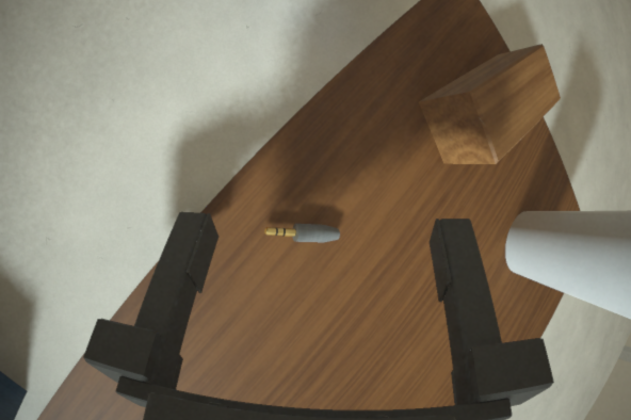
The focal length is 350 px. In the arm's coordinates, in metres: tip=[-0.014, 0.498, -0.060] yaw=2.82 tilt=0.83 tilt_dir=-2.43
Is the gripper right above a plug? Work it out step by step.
Plug: pixel (306, 232)
Where the gripper would land if lowered straight down: (291, 217)
Gap right in the image ≈ 0.004 m
Gap up in the image ≈ -0.006 m
Image right, in the arm's axes = (cos(yaw), sin(yaw)) = (cos(2.82), sin(2.82)) = (-0.949, 0.316)
Image up, in the arm's axes = (-sin(yaw), cos(yaw)) = (-0.316, -0.949)
Move = gap right × image right + gap up × image up = 0.004 × (-0.949, 0.316) + (-0.006) × (-0.316, -0.949) = (-0.002, 0.007) m
New position = tip + move = (-0.014, 0.498) + (-0.002, 0.007) = (-0.016, 0.505) m
Length of the move = √((-0.002)² + 0.007²) = 0.007 m
Lined up (within 0.02 m)? 0.007 < 0.02, so yes
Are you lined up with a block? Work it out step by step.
Block: pixel (491, 107)
Where the gripper would land if lowered straight down: (291, 217)
Gap right in the image ≈ 0.088 m
Gap up in the image ≈ 0.055 m
Image right, in the arm's axes = (cos(yaw), sin(yaw)) = (cos(2.82), sin(2.82)) = (-0.949, 0.316)
Image up, in the arm's axes = (-sin(yaw), cos(yaw)) = (-0.316, -0.949)
Move = gap right × image right + gap up × image up = 0.088 × (-0.949, 0.316) + 0.055 × (-0.316, -0.949) = (-0.101, -0.024) m
New position = tip + move = (-0.014, 0.498) + (-0.101, -0.024) = (-0.115, 0.474) m
Length of the move = √((-0.101)² + (-0.024)²) = 0.104 m
Lined up (within 0.02 m)? 0.104 ≥ 0.02, so no
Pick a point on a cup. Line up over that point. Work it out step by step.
Cup: pixel (589, 255)
Where the gripper would land if lowered straight down: (291, 217)
Gap right in the image ≈ 0.157 m
Gap up in the image ≈ -0.027 m
Image right, in the arm's axes = (cos(yaw), sin(yaw)) = (cos(2.82), sin(2.82)) = (-0.949, 0.316)
Image up, in the arm's axes = (-sin(yaw), cos(yaw)) = (-0.316, -0.949)
Move = gap right × image right + gap up × image up = 0.157 × (-0.949, 0.316) + (-0.027) × (-0.316, -0.949) = (-0.140, 0.075) m
New position = tip + move = (-0.014, 0.498) + (-0.140, 0.075) = (-0.154, 0.573) m
Length of the move = √((-0.140)² + 0.075²) = 0.159 m
Lined up already (within 0.02 m)? 0.159 ≥ 0.02, so no
